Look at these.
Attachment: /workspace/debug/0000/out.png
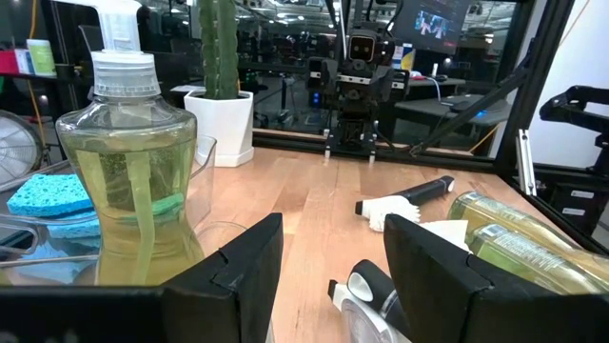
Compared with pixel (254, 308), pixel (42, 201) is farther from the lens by 22.7 centimeters.
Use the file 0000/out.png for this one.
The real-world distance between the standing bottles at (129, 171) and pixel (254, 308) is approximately 10.6 centimeters.
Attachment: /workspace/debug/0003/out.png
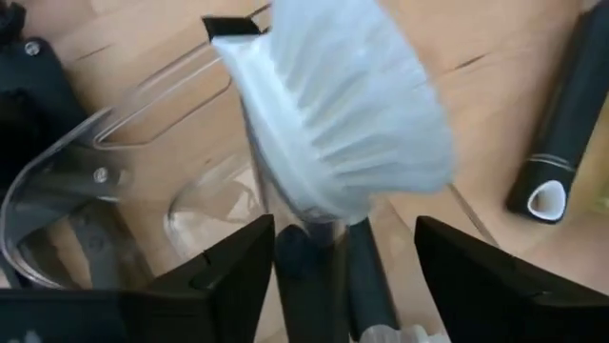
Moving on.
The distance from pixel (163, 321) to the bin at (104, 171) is 23.0 centimeters.
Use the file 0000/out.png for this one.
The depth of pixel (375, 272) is 27.4 centimeters.
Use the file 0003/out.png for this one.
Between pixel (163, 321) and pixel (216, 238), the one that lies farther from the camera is pixel (216, 238).
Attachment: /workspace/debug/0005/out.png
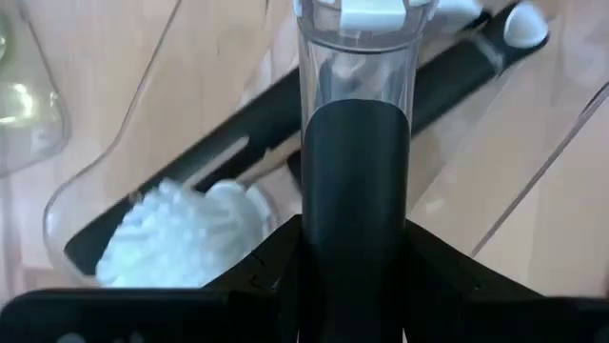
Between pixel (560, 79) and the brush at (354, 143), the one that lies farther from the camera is pixel (560, 79).
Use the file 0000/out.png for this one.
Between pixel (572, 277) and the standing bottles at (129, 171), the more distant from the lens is pixel (572, 277).
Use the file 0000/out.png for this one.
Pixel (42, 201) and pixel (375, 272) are 32.8 centimeters apart.
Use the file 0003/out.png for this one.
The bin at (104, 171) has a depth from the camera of 22.8 centimeters.
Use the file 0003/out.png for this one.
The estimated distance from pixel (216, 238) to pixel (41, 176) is 12.5 centimeters.
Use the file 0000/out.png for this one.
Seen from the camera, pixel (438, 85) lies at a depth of 153.3 centimeters.
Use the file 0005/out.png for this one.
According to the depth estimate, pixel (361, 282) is 7.9 centimeters from the camera.
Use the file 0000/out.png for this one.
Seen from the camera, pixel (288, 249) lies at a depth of 41.8 centimeters.
